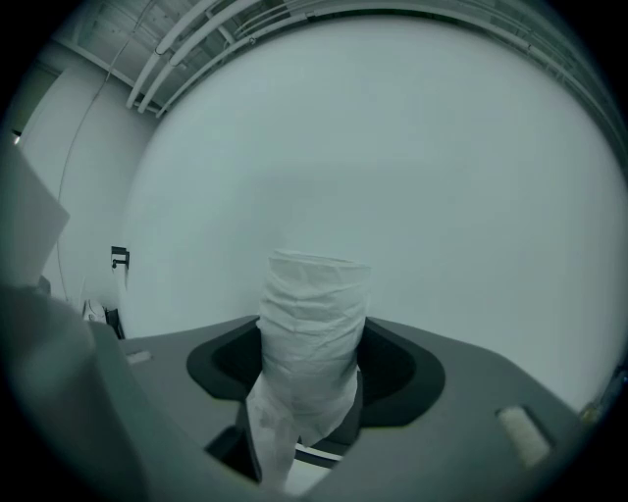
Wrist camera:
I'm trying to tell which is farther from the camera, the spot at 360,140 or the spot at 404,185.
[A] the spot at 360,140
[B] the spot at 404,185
[A]
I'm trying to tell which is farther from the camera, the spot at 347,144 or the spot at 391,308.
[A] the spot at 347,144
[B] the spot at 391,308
[A]
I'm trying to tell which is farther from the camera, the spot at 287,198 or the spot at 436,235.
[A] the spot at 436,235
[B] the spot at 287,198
[B]
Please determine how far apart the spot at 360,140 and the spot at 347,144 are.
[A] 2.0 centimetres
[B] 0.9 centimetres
[A]
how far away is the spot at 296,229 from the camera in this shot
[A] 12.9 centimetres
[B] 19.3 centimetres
[B]
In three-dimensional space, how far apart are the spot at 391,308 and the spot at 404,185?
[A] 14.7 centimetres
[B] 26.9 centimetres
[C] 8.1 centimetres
[A]
